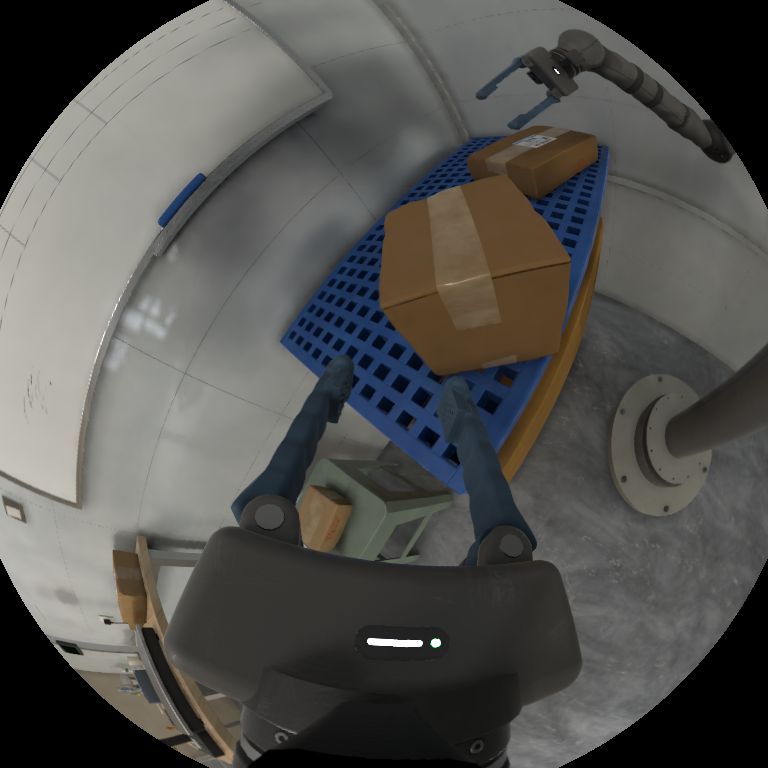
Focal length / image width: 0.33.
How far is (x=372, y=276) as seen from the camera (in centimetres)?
47.9

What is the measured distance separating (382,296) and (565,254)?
0.495ft

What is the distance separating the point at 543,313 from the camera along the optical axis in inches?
7.40

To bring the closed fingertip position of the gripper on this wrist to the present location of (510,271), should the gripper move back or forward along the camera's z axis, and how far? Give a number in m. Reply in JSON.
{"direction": "back", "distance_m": 0.023}

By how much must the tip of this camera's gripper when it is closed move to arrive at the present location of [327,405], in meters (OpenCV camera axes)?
(-0.039, 0.009, -0.046)

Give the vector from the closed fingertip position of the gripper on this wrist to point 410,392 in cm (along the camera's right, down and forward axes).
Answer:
(2.5, 0.9, 15.6)

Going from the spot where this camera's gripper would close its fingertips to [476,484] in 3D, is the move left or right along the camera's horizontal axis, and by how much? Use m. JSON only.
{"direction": "right", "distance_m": 0.033}

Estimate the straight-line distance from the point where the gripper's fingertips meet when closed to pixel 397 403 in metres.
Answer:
0.161

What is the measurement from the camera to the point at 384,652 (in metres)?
0.029

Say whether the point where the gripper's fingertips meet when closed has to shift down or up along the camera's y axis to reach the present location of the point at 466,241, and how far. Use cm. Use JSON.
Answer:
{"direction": "up", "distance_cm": 12.1}

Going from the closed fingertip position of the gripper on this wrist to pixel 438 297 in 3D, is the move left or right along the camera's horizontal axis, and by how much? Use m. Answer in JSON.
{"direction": "right", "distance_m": 0.033}

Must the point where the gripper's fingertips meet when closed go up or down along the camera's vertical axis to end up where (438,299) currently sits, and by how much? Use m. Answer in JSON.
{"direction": "up", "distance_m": 0.069}

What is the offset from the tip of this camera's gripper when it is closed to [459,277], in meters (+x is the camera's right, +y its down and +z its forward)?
(0.047, -0.082, -0.005)

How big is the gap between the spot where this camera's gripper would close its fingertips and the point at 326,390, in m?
0.057

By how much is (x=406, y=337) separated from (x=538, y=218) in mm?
167

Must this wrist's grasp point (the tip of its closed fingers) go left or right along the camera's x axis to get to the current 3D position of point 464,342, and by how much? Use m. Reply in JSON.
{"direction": "right", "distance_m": 0.070}

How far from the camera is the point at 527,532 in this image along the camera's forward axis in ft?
0.234

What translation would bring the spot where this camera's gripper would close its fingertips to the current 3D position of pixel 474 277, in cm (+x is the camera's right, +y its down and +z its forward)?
(5.6, -8.0, -1.1)

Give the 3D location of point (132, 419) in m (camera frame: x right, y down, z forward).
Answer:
(-0.561, 0.079, 0.364)

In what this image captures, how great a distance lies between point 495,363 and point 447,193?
0.206 meters
